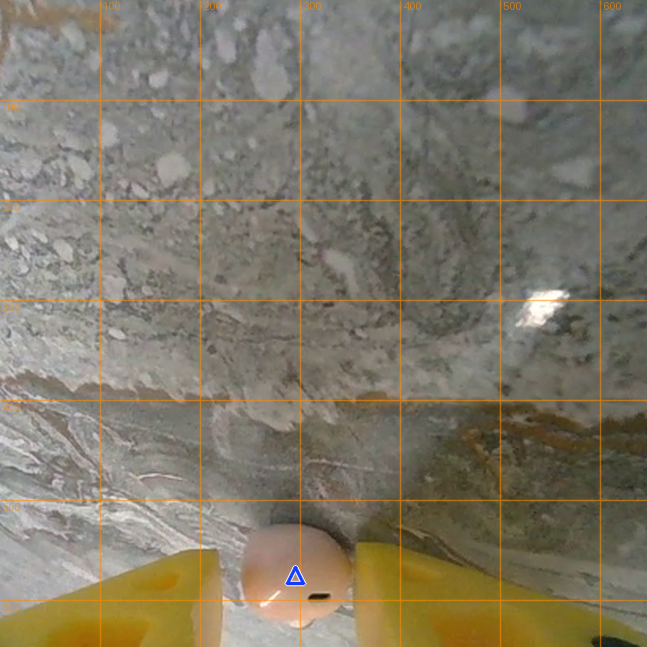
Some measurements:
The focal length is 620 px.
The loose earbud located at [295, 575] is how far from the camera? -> 3.6 inches.
